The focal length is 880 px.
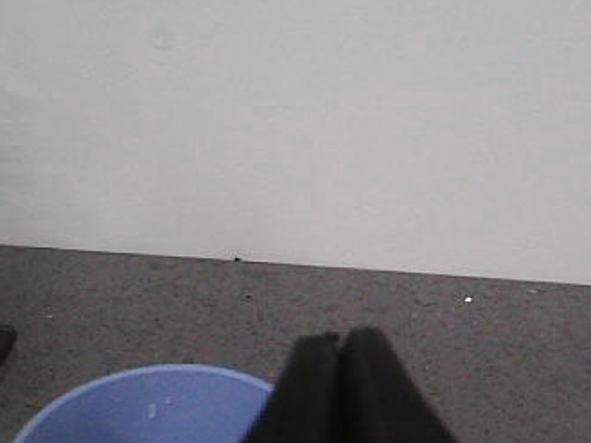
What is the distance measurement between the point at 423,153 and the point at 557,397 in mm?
177

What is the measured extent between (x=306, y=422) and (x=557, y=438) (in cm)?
36.3

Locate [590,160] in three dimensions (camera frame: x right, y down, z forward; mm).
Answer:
(189, -39, 554)

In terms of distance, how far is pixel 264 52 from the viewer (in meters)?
0.530

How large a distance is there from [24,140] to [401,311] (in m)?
0.257

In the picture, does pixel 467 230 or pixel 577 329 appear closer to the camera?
pixel 577 329

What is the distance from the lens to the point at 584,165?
55.6 cm

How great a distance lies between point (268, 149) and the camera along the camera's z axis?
1.828ft

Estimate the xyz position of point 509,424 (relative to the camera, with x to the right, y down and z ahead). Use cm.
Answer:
(10.4, 9.8, 43.1)

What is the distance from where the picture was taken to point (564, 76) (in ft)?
1.740

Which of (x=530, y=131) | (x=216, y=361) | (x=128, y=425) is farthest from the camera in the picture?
(x=530, y=131)

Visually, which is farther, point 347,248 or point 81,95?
point 347,248

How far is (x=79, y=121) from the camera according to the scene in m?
0.552

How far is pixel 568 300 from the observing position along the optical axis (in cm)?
53.7

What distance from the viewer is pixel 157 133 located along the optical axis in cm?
55.4

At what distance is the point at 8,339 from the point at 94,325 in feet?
0.149

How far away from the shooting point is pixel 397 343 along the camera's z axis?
1.612 feet

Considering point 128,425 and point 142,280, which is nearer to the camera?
point 128,425

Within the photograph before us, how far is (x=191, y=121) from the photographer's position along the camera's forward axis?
1.804 ft

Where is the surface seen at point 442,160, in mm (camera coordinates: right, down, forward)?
(94, -39, 557)

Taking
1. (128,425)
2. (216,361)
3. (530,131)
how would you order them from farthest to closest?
(530,131) > (216,361) > (128,425)

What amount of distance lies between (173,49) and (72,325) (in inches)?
6.72

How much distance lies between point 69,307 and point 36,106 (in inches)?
5.05
